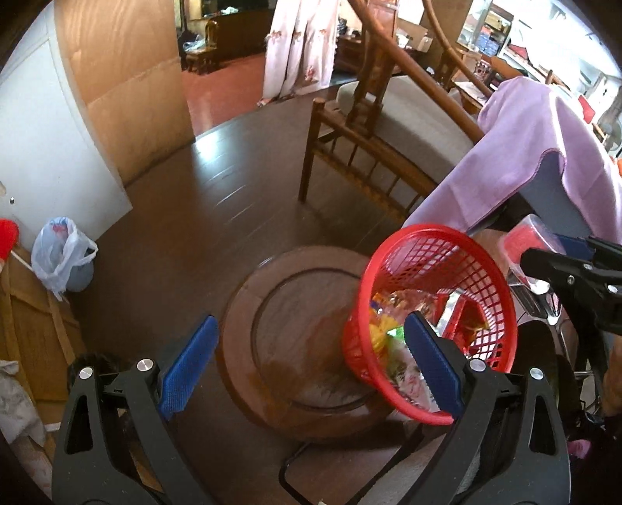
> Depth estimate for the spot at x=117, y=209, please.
~776 millimetres
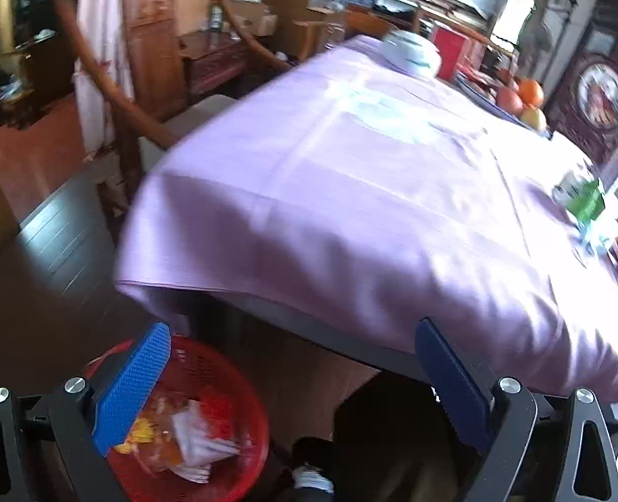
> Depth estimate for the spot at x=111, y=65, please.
~1212 millimetres
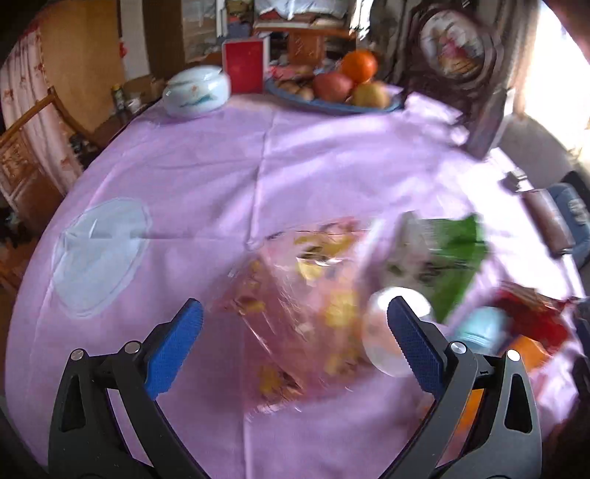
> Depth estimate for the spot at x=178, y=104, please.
~318 millimetres
